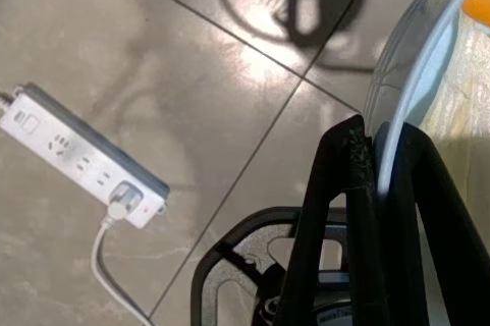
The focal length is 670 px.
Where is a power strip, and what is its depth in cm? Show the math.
Pixel: (38, 120)
Edge pixels: (12, 102), (161, 212)
Span in the image = sqrt((161 - 12)^2 + (212 - 102)^2) = 185 px
Real span: about 21.4 cm
Depth = focal length * real span / span in the image = 670 * 21.4 / 185 = 77.5 cm
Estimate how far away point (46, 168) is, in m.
0.826
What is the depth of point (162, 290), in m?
0.900
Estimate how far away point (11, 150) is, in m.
0.816
